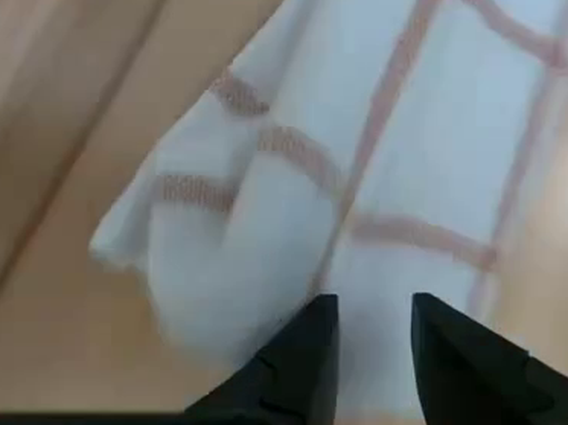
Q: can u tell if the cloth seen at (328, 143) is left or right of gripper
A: Left
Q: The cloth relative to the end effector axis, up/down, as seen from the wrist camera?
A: Up by 32 mm
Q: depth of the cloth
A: 137 mm
